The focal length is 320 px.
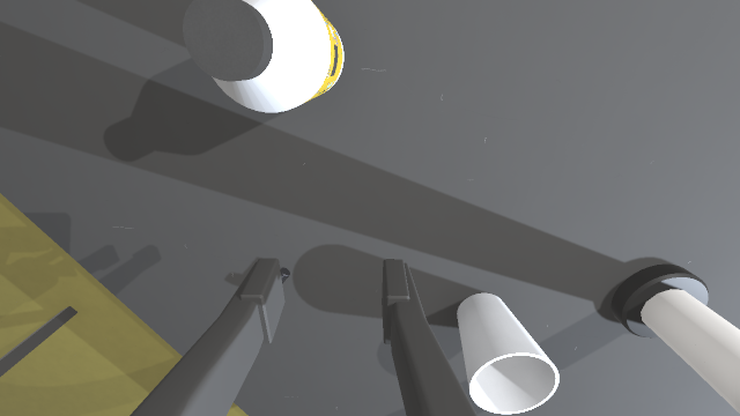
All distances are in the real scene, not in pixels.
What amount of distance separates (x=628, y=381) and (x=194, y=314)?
564 millimetres

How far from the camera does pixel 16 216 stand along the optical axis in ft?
4.134

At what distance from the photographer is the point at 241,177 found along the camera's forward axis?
1.019 ft

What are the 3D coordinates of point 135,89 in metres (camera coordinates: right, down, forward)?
(-0.205, -0.104, 0.279)

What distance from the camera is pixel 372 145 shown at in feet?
0.976

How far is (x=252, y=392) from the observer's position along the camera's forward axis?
433mm

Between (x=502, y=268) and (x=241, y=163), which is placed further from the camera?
(x=502, y=268)

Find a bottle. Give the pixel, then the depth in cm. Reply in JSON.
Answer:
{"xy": [248, 50], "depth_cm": 12.1}

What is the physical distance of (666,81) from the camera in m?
0.275

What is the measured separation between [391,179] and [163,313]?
31.5 cm

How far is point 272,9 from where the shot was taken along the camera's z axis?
0.138 meters

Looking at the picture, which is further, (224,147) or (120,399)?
(120,399)

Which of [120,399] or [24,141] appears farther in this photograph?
[120,399]

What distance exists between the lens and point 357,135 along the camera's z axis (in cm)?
29.4

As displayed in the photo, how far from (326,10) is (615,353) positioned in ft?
1.665

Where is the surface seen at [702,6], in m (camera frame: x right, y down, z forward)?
(0.264, -0.160, 0.253)

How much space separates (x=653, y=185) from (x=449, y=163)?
0.204m

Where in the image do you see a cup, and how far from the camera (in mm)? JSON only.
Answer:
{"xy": [494, 342], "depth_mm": 292}

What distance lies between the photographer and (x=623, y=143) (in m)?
0.296
